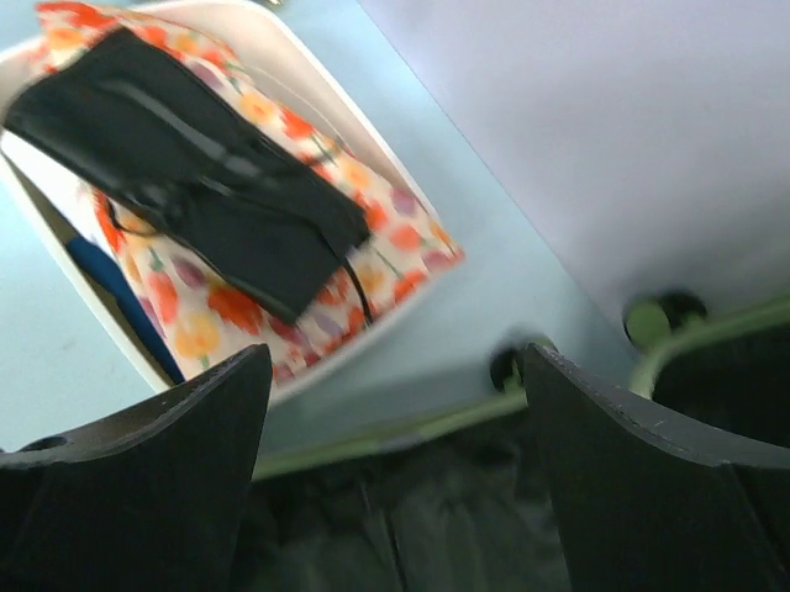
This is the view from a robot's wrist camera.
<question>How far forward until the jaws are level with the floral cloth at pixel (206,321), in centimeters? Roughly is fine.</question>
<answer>Roughly 11 centimeters.</answer>
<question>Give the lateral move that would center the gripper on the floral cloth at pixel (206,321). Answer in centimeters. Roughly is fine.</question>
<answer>About 13 centimeters left, I think.</answer>
